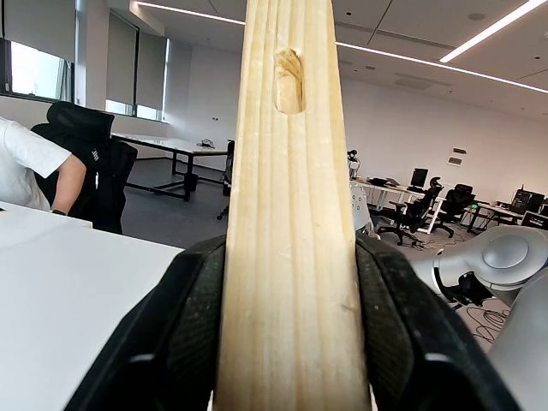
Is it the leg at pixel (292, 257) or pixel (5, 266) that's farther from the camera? It would be pixel (5, 266).
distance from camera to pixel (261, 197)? I'd estimate 86 mm.
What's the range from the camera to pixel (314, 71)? Close to 99 mm.
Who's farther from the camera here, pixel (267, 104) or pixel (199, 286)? Pixel (267, 104) is more distant.
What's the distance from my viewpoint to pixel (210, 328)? Around 68 mm.
